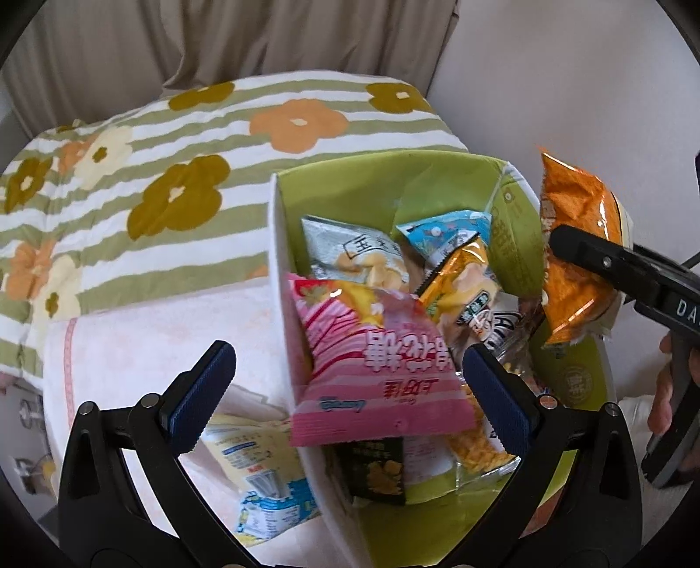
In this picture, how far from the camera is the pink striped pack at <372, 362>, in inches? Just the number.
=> 5.6
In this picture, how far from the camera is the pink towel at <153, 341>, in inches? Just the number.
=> 9.6
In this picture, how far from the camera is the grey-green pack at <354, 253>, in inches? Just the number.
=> 9.2
